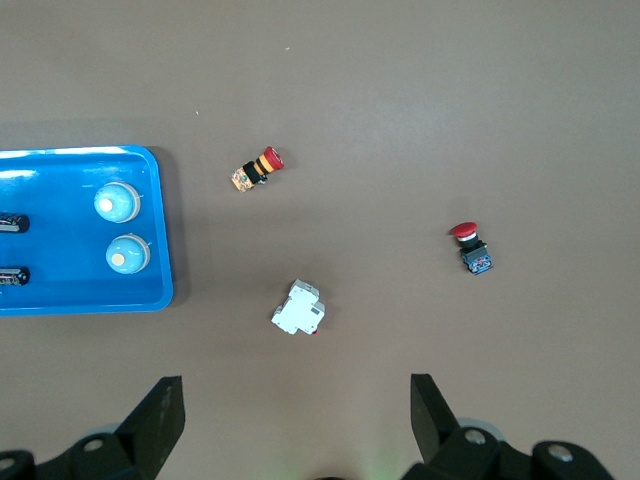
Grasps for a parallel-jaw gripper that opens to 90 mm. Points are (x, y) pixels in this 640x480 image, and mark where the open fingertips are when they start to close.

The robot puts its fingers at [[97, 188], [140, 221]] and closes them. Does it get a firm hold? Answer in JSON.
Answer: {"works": true}

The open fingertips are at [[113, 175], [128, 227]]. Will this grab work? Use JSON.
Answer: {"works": true}

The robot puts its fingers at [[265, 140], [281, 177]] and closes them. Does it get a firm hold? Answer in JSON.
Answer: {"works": true}

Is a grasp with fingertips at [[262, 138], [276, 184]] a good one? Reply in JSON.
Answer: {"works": true}

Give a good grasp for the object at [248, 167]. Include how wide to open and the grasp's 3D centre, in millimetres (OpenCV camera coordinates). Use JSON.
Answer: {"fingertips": [[247, 155], [270, 186]], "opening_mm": 58, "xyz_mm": [-97, -110, 601]}

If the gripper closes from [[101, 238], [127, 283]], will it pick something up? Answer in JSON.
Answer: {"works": false, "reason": "slips"}

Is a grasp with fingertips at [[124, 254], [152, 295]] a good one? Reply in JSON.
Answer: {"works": false, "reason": "finger_hits_object"}

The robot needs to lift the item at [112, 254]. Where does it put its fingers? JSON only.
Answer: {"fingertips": [[118, 230], [143, 275]]}

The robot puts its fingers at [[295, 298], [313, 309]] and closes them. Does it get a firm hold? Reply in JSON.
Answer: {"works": false, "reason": "too_narrow"}

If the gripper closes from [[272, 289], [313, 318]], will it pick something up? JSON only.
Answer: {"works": false, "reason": "finger_hits_object"}

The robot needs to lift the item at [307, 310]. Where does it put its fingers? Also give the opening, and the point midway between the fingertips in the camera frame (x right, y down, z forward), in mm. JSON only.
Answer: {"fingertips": [[273, 301], [327, 311]], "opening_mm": 90, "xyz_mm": [-36, 107, 644]}

